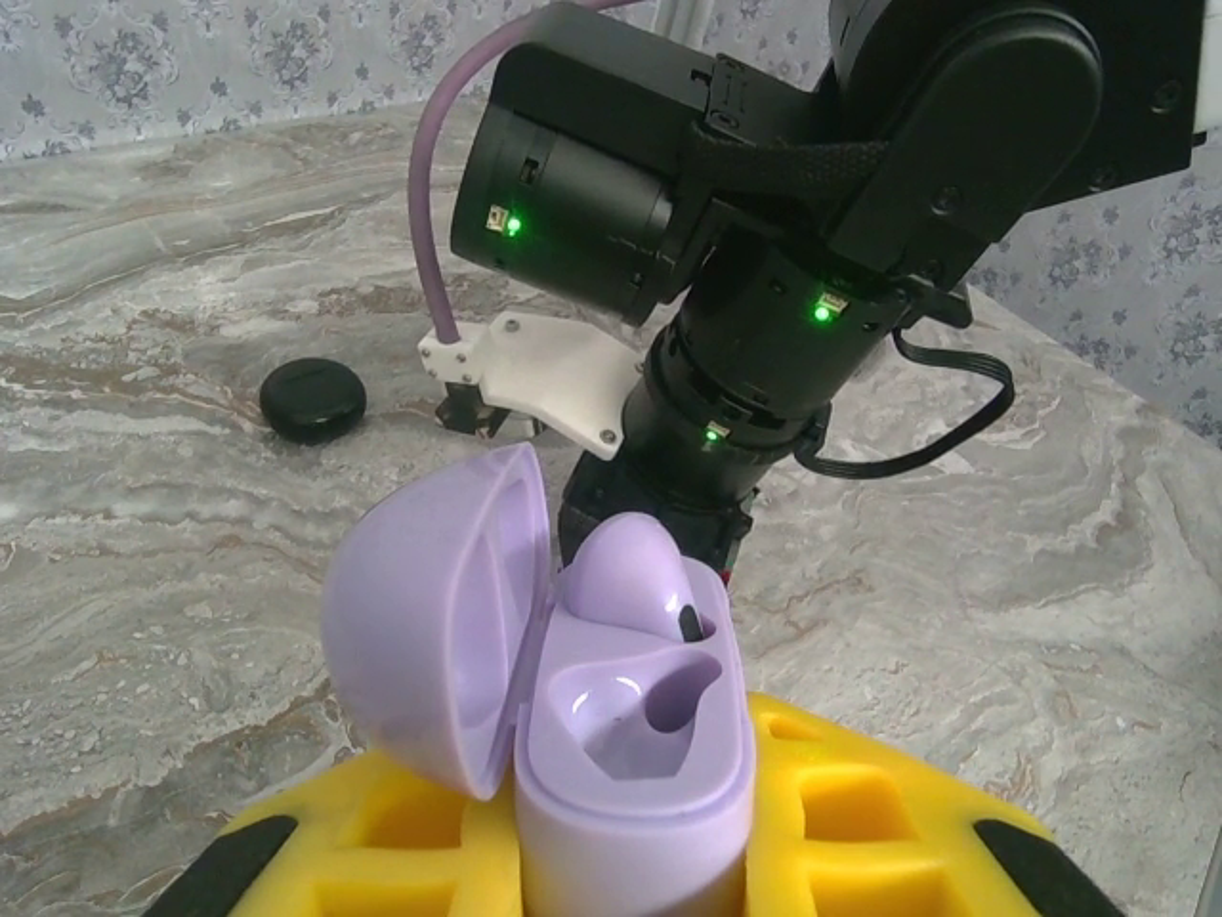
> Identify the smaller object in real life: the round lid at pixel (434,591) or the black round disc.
The round lid
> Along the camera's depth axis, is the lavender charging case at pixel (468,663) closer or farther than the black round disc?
Closer
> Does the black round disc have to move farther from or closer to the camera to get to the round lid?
Closer
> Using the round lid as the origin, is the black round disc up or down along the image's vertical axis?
Up
